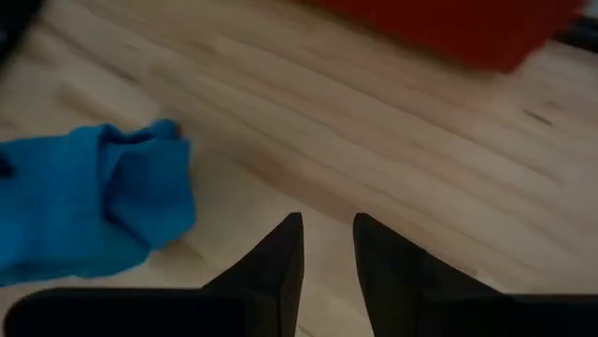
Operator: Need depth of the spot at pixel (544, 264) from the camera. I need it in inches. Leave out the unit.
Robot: 10.8
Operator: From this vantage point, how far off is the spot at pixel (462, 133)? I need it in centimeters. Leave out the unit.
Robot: 31.0
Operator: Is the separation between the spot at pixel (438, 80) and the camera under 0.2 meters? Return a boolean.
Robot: False
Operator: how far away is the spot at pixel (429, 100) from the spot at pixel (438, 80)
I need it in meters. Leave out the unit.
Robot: 0.025
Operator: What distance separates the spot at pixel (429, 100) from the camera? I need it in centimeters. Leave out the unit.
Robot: 32.3
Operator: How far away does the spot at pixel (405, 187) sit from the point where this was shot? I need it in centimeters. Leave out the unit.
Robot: 31.4
